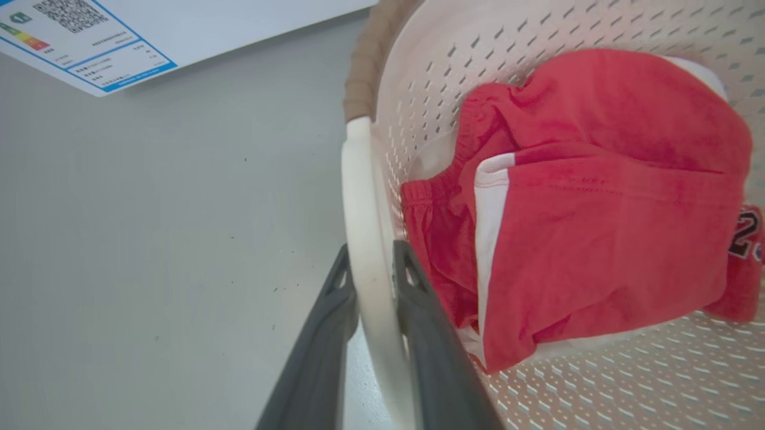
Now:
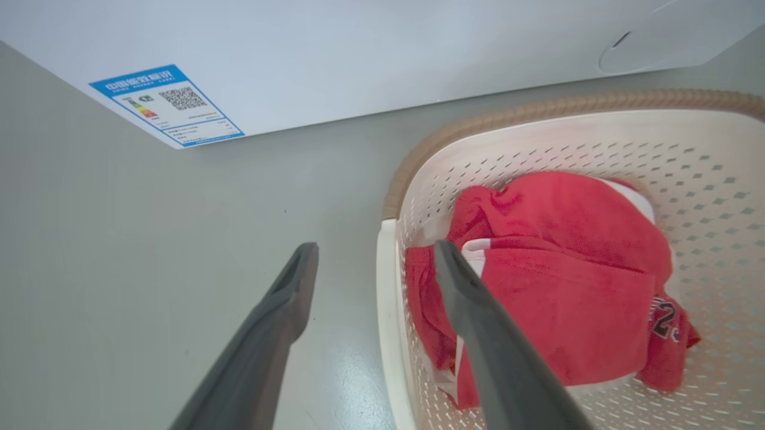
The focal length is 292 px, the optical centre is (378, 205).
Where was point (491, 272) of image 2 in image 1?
[519, 199]
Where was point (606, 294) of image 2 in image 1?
[679, 208]
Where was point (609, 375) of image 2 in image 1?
[680, 312]
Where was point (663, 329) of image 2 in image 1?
[741, 247]
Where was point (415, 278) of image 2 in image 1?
[417, 220]
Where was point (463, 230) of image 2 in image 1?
[474, 149]
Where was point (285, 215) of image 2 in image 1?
[247, 166]
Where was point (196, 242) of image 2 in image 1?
[147, 214]
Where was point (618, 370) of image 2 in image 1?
[691, 305]
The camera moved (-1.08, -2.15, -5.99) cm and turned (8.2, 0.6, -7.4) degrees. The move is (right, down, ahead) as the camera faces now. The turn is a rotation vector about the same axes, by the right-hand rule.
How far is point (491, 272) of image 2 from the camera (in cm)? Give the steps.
In image 1: (519, 199)
Lens distortion: small
Corrected for the turn = (519, 199) rotated by (-8.2, -0.6, 7.4) degrees = (514, 259)
Disparity in x = 514 − 491 = 23 px
Pixels from centre = 514 − 378 = 136 px
Depth = (focal length × move right − pixels from centre × move ahead) / disparity = (292 × (-1.08) − 136 × (-5.99)) / 23 = (-315.36 − (-814.64)) / 23 = 499.28 / 23 = 21.7 cm
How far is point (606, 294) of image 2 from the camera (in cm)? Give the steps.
In image 1: (679, 208)
Lens distortion: too large to triangulate
Depth ≈ 20.2 cm
